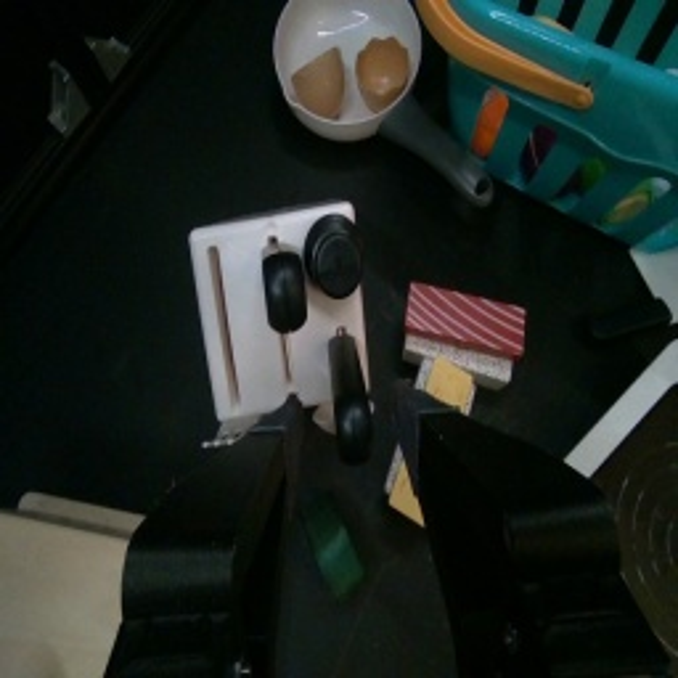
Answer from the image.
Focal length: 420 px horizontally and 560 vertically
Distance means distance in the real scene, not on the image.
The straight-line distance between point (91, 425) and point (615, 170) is 368 mm.
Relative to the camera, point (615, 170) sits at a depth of 248 mm.
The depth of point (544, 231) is 315 mm.
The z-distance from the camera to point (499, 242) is 314 mm.
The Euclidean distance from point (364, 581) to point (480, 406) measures 118 mm.
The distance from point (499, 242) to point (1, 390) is 381 mm.
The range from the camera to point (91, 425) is 295 mm.
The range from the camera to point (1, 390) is 304 mm.
